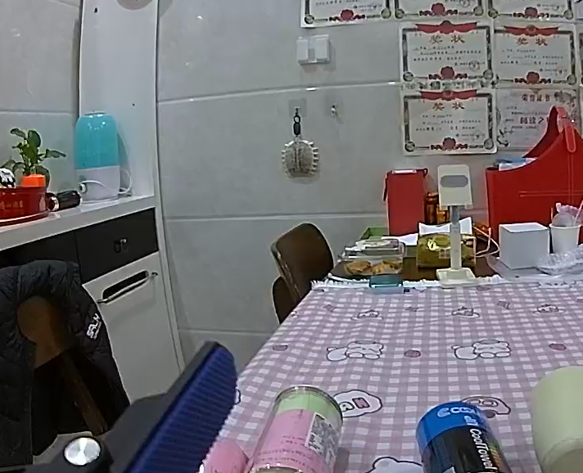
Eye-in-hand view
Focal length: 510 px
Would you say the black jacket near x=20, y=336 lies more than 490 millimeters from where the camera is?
yes
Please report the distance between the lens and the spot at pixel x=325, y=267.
1256 millimeters
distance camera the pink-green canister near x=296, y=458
350 millimeters
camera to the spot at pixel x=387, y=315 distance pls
814 millimeters
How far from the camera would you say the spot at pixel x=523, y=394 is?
501 millimeters
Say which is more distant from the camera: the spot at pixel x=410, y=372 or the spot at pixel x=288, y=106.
the spot at pixel x=288, y=106
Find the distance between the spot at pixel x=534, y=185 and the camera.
1165 millimeters
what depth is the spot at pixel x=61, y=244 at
1237 millimeters
